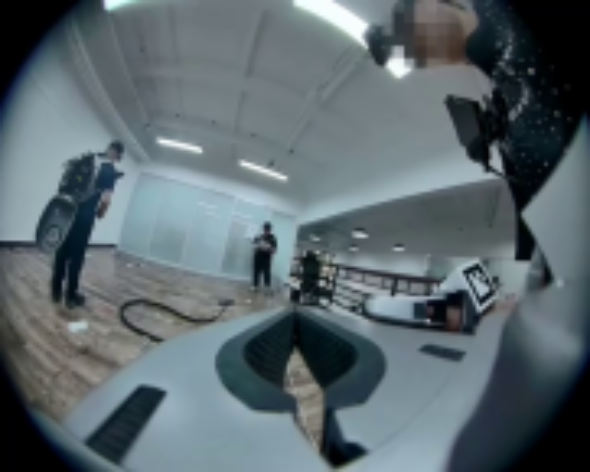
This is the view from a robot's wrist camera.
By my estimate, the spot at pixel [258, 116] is eight feet from the camera.
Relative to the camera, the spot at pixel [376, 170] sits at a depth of eight feet.
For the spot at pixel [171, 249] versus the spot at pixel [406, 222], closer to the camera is the spot at pixel [171, 249].
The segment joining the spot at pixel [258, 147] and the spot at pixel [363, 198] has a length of ten feet.
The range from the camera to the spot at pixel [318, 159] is twelve feet.
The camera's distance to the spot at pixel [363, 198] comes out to eight feet.
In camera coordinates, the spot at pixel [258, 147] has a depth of eleven feet.
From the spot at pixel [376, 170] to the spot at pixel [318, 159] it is six feet.
